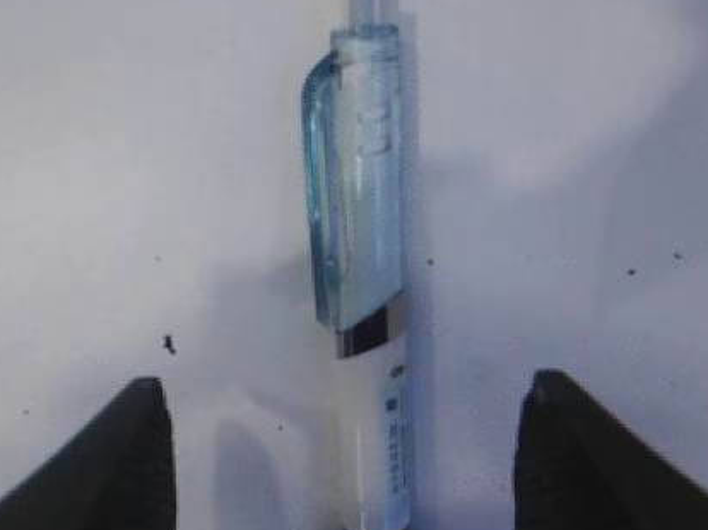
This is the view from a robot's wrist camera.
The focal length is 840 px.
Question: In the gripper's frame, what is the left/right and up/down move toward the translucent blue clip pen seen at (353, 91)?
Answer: 0.3 centimeters right; 3.7 centimeters up

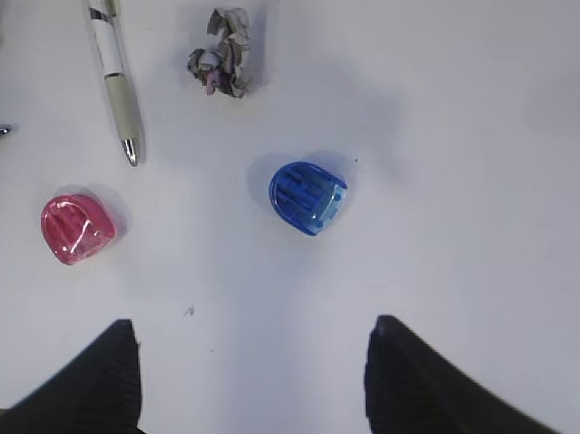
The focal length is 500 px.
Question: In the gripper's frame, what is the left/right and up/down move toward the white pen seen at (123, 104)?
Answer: 7.1 centimeters left; 1.5 centimeters up

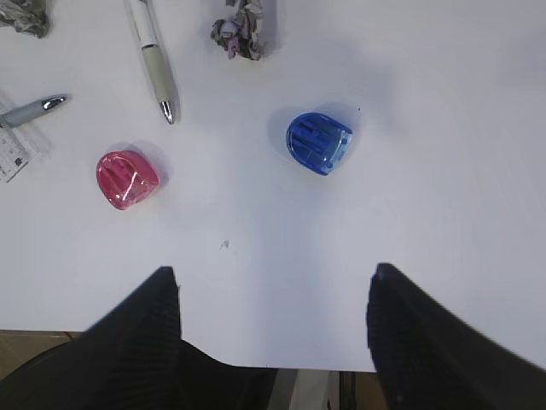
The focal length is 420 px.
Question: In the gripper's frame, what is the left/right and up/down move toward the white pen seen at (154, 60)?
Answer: 7.7 centimeters left; 3.3 centimeters up

